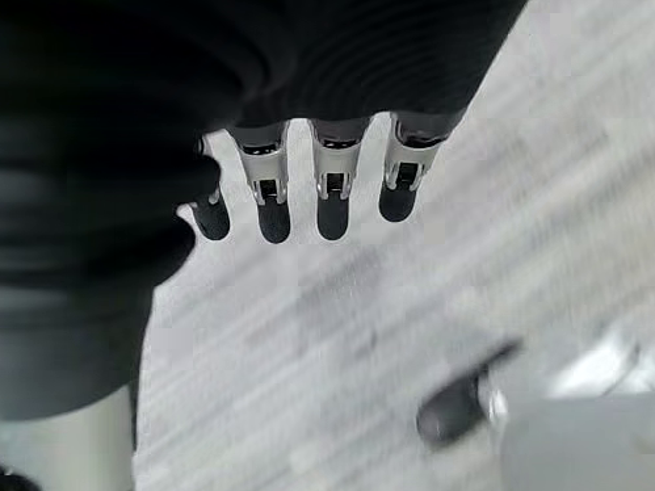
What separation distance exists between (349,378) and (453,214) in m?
0.292

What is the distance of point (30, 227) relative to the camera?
4.7cm

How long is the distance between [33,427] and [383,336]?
0.592m

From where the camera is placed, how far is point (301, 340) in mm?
648

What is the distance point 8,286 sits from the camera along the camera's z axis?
1.90 inches

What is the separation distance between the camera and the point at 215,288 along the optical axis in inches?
27.28

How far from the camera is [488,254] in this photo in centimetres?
62.2

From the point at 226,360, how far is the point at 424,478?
1.152 ft

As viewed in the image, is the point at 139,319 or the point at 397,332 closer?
the point at 139,319

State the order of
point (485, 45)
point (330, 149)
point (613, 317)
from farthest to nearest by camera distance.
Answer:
point (613, 317) → point (330, 149) → point (485, 45)

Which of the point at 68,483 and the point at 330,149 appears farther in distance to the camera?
the point at 330,149

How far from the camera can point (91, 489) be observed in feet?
0.215

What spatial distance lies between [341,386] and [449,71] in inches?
23.56

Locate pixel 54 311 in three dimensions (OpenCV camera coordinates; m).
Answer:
(-0.036, 0.009, 0.052)

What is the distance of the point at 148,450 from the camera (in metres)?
0.668

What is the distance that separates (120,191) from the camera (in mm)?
52

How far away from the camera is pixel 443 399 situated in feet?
1.875

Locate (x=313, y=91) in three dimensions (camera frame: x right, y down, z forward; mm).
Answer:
(-3, -28, 79)

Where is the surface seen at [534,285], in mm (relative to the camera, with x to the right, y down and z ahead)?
(290, 58, 604)

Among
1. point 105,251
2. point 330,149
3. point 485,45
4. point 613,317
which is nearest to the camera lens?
point 105,251

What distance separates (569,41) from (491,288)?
1.241 feet

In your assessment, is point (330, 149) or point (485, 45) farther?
point (330, 149)

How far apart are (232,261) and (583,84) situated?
586mm
